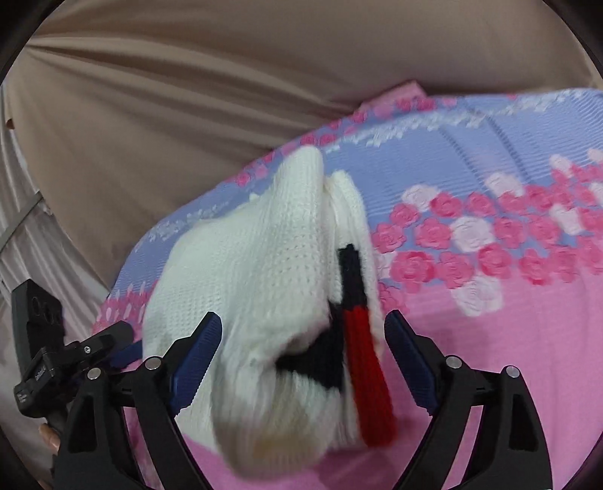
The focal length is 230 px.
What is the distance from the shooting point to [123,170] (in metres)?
0.409

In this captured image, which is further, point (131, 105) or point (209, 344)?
point (131, 105)

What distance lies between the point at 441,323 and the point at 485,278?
47mm

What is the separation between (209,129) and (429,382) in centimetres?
47.0

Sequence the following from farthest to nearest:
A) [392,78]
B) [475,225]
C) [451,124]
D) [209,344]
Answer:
[392,78], [451,124], [475,225], [209,344]

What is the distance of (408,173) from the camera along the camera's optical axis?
0.204m

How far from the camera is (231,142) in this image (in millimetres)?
399

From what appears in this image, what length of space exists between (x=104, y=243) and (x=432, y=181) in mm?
809

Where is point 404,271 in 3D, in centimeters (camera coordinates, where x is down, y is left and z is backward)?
(1.5, -7.6, -16.2)

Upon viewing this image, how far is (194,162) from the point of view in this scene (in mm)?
434

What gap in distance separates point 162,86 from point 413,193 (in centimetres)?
44.1

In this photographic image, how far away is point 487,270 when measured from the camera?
125 millimetres

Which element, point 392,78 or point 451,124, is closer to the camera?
point 451,124

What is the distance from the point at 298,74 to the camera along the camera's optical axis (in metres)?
0.278

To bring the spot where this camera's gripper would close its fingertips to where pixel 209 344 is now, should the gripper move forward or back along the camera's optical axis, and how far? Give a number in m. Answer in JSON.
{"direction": "back", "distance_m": 0.035}

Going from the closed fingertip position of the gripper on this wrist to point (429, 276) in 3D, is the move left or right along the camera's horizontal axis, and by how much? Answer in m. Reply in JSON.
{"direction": "right", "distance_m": 0.091}

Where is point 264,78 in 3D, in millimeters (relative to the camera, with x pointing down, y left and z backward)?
(-272, 62, -285)

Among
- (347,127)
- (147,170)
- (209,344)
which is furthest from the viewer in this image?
(147,170)

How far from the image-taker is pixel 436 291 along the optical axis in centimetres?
14.1

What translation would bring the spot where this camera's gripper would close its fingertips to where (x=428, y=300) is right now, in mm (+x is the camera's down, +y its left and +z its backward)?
(-3, -85, -12)

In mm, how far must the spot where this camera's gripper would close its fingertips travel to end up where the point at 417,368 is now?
72

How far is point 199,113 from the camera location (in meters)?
0.339

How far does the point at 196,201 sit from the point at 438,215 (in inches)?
17.45

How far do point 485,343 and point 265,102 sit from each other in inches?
16.46

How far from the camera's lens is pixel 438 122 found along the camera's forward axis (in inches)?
8.88

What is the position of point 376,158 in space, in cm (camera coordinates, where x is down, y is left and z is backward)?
(-10.5, -8.3, -23.8)

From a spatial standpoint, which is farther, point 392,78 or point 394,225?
point 392,78
